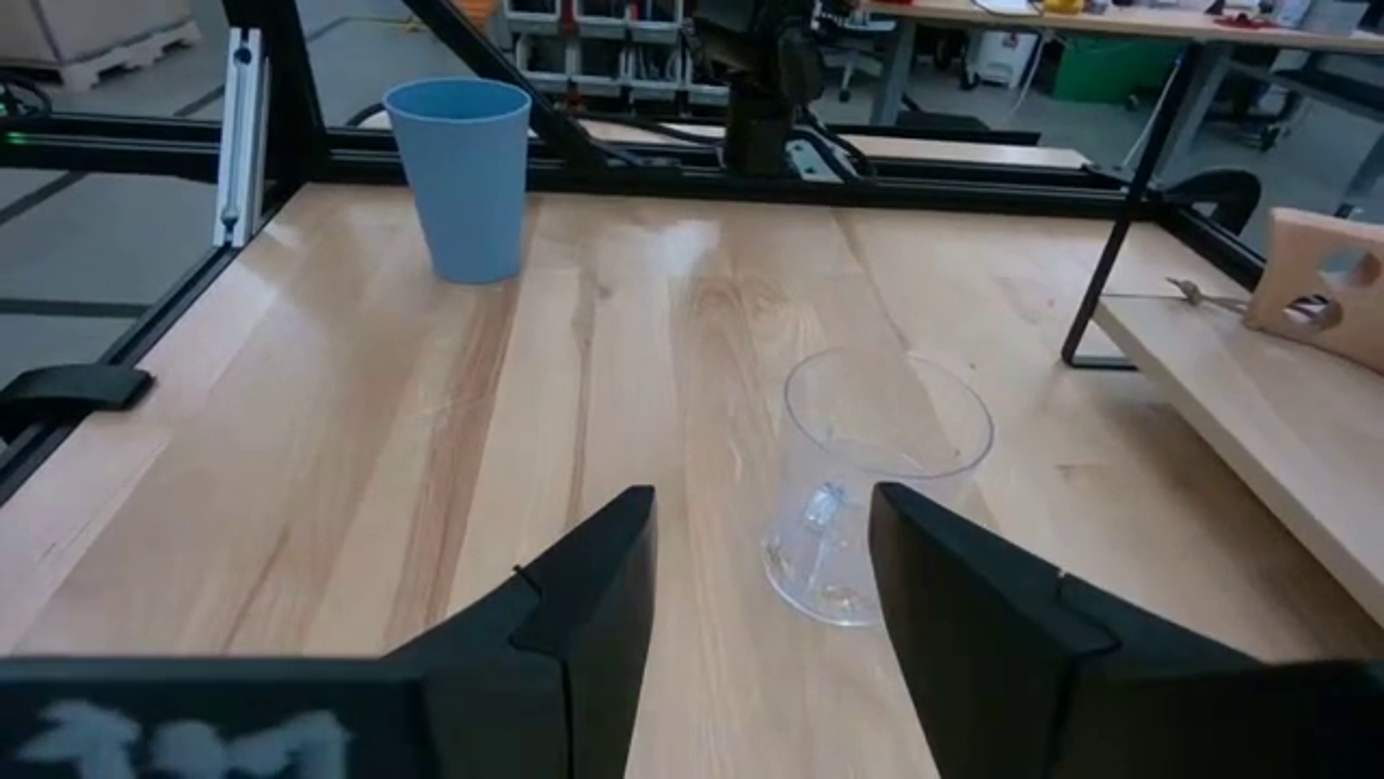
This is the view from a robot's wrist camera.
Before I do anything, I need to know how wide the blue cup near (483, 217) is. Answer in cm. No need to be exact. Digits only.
6
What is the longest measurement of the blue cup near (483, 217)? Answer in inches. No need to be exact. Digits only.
5
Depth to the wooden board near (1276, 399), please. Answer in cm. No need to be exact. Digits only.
33
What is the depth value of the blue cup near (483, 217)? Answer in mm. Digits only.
412
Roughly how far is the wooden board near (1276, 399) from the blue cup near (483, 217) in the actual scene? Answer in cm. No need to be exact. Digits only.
43
